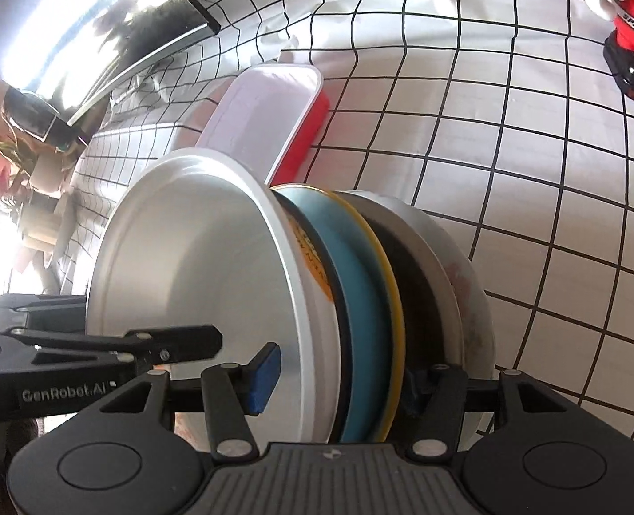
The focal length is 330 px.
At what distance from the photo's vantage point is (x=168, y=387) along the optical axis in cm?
7.8

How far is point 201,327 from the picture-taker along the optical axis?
142mm

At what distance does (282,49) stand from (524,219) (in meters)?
0.290

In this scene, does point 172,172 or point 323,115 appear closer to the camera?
point 172,172

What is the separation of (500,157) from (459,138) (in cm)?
3.3

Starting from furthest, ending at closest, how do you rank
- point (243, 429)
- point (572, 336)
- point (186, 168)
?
point (572, 336) > point (186, 168) > point (243, 429)

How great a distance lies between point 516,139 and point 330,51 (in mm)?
192

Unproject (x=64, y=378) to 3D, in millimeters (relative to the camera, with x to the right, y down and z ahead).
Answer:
(-87, 40, 83)

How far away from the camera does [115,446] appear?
0.048 meters

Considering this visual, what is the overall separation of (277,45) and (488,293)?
32.8 centimetres

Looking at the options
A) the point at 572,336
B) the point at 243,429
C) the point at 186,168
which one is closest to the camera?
the point at 243,429

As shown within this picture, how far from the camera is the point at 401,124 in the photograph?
23.5 centimetres

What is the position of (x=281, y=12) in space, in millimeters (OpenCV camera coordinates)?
(-43, -271, 291)

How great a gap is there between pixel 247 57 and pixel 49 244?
61.1 cm

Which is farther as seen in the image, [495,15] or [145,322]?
[495,15]

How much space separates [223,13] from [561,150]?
0.400 m

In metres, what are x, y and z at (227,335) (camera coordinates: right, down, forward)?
(-0.044, 0.038, 0.156)

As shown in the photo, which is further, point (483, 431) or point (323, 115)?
point (323, 115)

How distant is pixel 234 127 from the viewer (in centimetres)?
32.0

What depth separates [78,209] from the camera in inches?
24.19

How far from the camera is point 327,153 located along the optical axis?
26.5 centimetres

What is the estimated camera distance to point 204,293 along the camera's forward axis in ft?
0.513

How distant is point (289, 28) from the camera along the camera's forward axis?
0.296 metres
